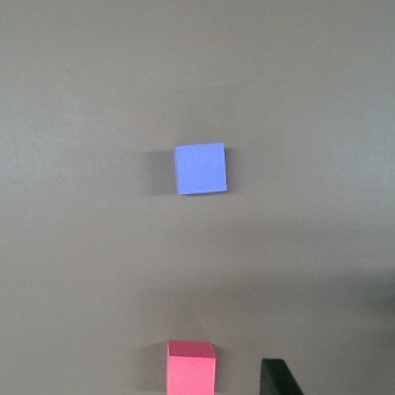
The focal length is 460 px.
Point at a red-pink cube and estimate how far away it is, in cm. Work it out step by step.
Position in the image: (190, 370)
Edge pixels: (167, 372), (215, 372)
Apparent size = 215 - 167 = 48 px
True size ≈ 6.3 cm
Depth = focal length × true size / apparent size = 460 × 6.3 / 48 = 60.4 cm
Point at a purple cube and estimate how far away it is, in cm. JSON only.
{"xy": [200, 168], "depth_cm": 57.8}
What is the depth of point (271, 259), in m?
0.645
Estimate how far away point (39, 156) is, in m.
0.633
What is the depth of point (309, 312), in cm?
65.0
